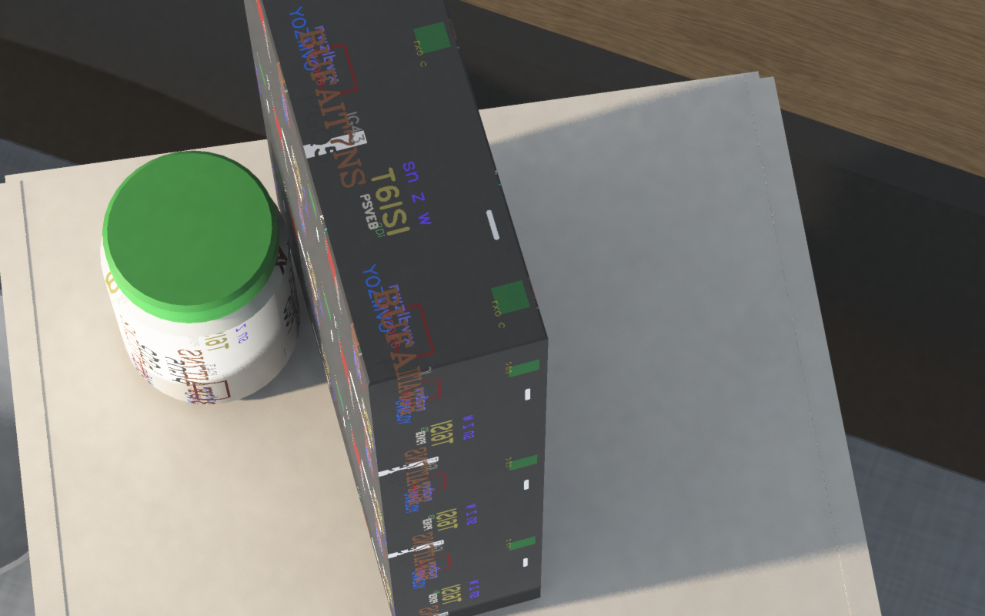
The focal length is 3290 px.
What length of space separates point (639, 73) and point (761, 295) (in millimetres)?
365

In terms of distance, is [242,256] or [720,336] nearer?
[242,256]

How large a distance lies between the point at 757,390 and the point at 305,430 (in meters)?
0.179

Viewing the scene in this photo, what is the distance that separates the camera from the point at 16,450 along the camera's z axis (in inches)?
70.59

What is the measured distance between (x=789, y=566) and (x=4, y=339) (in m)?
0.659

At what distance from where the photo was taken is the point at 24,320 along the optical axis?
1311mm

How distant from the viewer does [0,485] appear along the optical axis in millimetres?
1786

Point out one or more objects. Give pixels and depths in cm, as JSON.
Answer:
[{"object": "jar", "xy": [200, 277], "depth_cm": 121.0}]

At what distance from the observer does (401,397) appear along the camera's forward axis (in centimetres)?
101.8

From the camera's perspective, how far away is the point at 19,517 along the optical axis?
5.819ft

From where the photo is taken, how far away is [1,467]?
70.45 inches

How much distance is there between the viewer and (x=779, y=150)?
1.336m

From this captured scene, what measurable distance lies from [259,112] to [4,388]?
0.696ft

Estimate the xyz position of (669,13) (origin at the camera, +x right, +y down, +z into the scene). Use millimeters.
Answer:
(155, -257, 2864)

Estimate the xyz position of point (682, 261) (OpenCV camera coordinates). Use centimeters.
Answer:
(7.6, -1.9, 131.9)

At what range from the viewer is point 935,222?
165.7cm

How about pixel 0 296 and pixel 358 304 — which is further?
pixel 0 296

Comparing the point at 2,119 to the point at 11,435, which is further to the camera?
the point at 2,119
